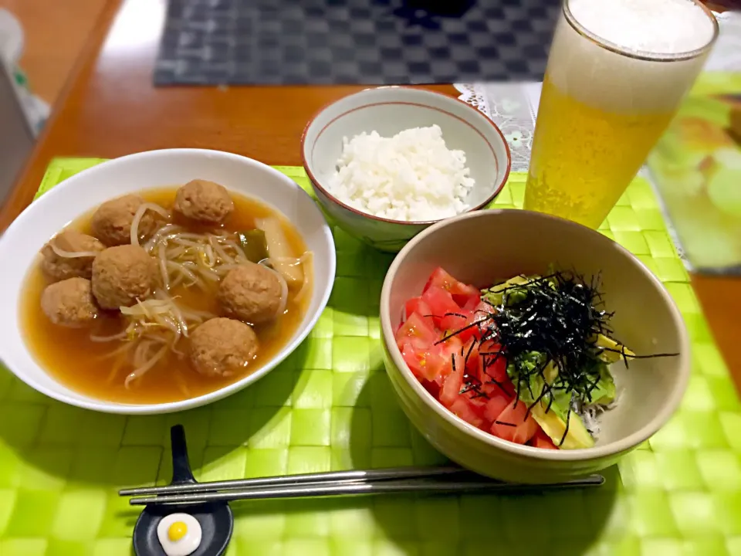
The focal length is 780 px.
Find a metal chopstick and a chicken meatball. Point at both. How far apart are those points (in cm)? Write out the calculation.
Metal chopstick: at (364, 490), depth ≈ 35.6 cm
Chicken meatball: at (222, 347), depth ≈ 39.2 cm
Difference in the image plane ≈ 9.5 cm
Depth difference = 39.2 − 35.6 = 3.6 cm
Straight-line distance = √(difference in the image plane² + depth difference²) = √(9.5² + 3.6²) = 10.2 cm
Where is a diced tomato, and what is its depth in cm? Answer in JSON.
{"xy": [451, 286], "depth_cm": 39.9}
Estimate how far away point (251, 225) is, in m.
0.472
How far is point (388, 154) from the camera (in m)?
0.474
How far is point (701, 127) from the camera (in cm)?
58.7
